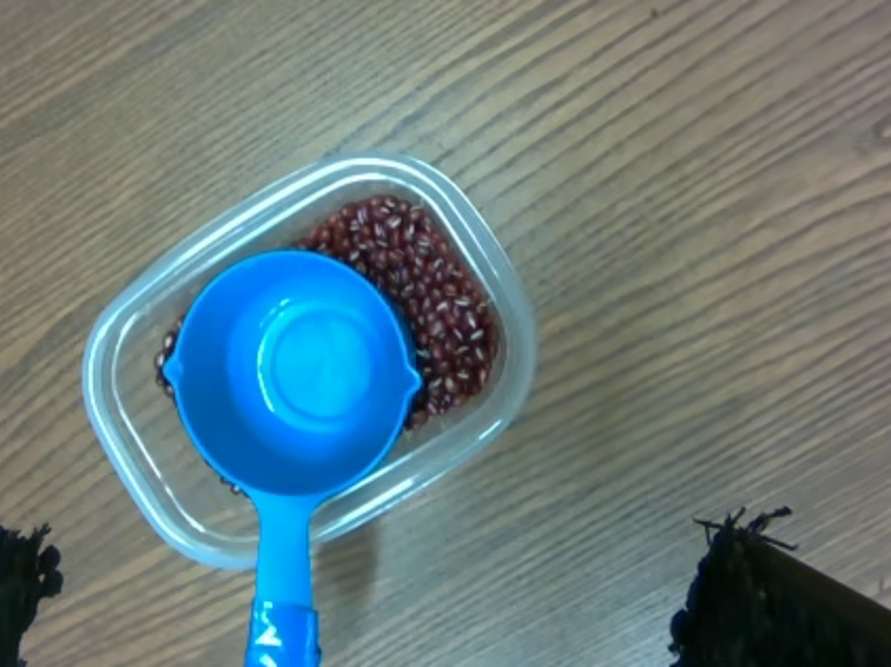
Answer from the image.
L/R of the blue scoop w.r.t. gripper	left
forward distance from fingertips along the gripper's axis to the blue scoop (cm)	16.5
